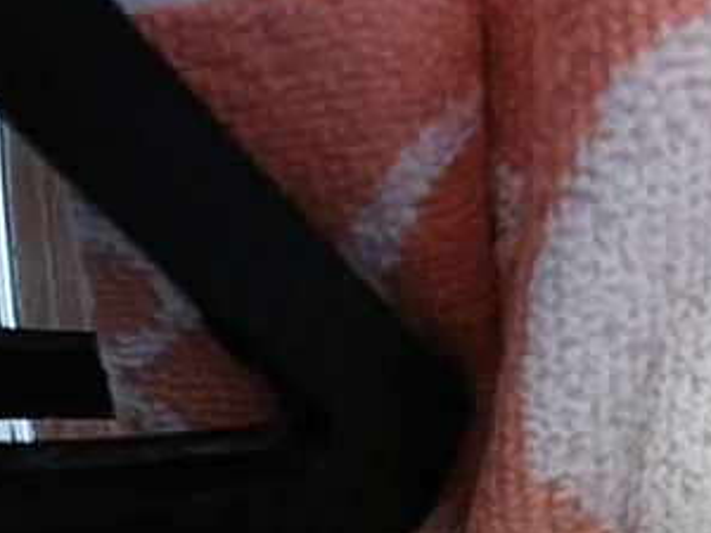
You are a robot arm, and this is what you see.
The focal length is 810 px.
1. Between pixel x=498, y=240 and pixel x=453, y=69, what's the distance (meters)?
0.015 metres
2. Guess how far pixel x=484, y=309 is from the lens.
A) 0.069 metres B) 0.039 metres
A
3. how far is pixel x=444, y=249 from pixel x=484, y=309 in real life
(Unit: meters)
0.007 metres
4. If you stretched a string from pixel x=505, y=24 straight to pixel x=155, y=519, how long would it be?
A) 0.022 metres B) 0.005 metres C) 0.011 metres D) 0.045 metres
D
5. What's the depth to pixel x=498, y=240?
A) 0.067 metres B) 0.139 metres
A
